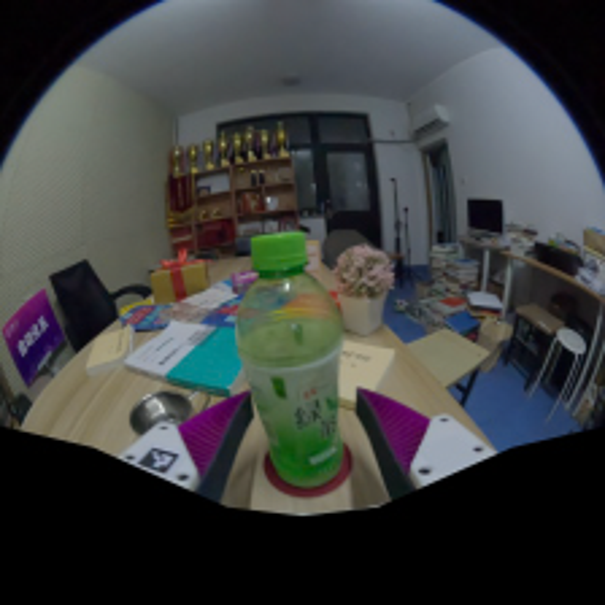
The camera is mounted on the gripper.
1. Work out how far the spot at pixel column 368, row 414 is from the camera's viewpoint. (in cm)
Its depth is about 11.7 centimetres.
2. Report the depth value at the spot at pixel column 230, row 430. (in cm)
The camera is 10.0 centimetres from the spot at pixel column 230, row 430.
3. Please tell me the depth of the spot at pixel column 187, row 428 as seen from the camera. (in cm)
The depth is 9.3 centimetres.
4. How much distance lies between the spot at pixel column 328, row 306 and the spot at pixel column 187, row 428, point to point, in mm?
About 95 millimetres apart.
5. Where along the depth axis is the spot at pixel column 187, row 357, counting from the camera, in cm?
I'd say 37.3 centimetres.
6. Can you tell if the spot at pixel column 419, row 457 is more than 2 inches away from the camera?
yes
